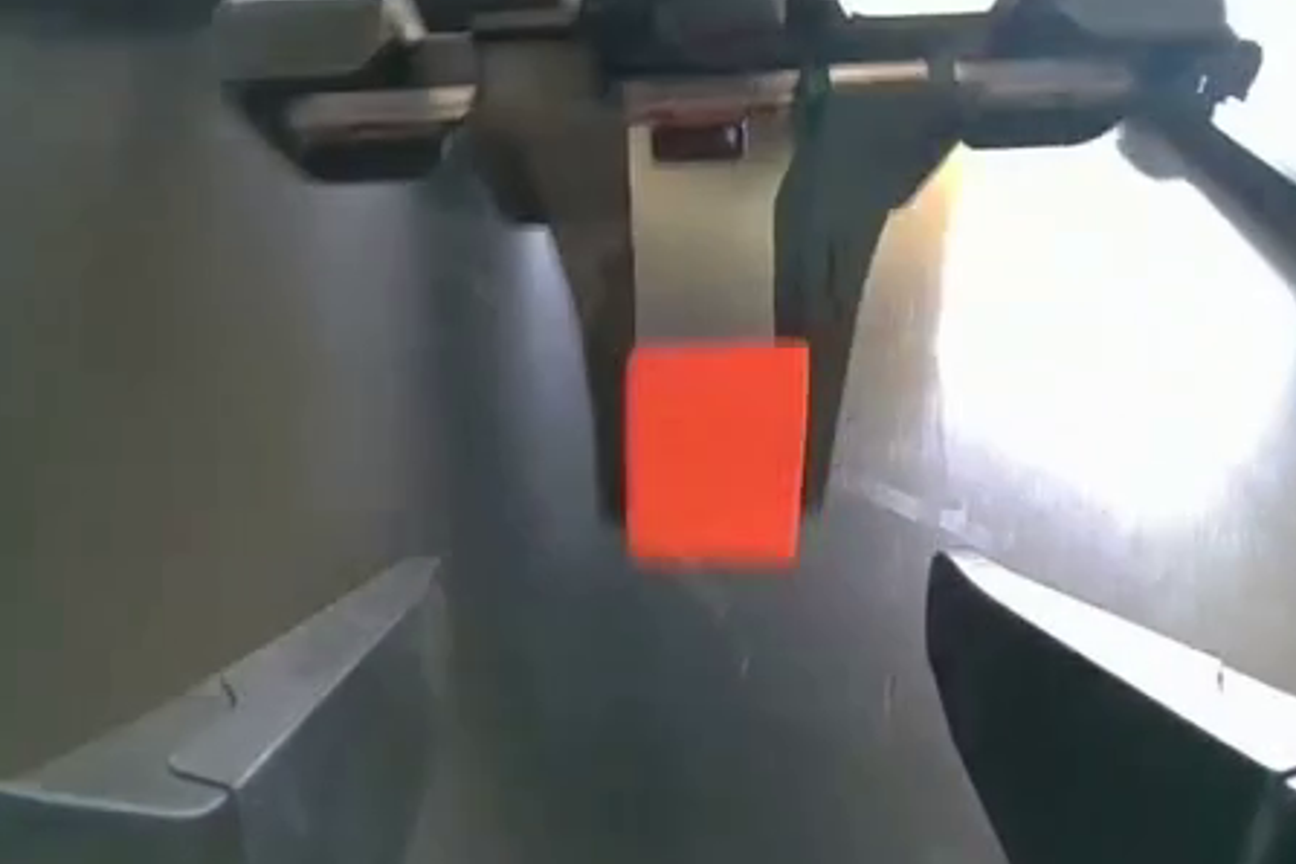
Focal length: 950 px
How wide is the red block, for grasping purposes? A rough figure will do. 31 millimetres.
